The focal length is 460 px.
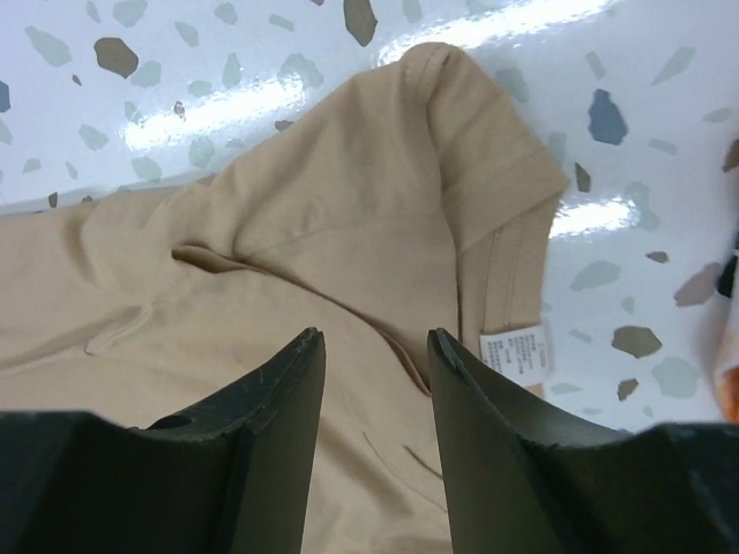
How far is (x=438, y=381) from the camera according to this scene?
128mm

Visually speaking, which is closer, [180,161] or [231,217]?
[231,217]

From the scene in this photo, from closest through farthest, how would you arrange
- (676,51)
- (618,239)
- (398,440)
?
(676,51) → (618,239) → (398,440)

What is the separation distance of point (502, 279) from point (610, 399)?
0.271ft

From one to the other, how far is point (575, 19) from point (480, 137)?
52mm

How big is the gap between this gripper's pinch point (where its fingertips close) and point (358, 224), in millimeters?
68

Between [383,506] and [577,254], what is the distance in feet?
0.624

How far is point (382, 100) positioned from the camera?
17.3 cm

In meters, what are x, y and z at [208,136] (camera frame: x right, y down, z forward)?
(-0.078, -0.067, 0.207)

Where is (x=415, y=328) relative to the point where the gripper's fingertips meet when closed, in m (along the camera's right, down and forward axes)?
(0.019, 0.003, 0.068)

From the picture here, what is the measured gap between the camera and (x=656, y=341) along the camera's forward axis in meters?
0.203

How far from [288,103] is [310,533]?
263mm

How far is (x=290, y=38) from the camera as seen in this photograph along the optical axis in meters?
0.183

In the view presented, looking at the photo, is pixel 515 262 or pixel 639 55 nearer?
pixel 639 55

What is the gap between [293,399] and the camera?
9.5 centimetres

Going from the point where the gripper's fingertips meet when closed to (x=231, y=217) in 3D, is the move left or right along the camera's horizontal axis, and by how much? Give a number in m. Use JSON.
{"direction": "left", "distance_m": 0.061}

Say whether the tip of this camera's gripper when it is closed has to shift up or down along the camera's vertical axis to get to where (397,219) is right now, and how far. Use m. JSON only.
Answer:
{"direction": "up", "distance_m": 0.045}

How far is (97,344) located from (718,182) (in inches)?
11.95

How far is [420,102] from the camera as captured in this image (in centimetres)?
17.1

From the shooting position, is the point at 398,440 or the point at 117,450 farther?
the point at 398,440

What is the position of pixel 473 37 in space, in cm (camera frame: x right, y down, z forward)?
(3.6, -9.3, 17.0)

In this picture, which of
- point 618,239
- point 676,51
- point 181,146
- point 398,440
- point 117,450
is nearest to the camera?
point 117,450

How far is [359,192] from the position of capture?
0.191 m

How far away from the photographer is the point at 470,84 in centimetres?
16.8

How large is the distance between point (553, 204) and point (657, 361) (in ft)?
0.297

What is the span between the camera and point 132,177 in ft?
0.731

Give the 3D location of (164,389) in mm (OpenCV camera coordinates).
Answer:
(-128, 63, 269)
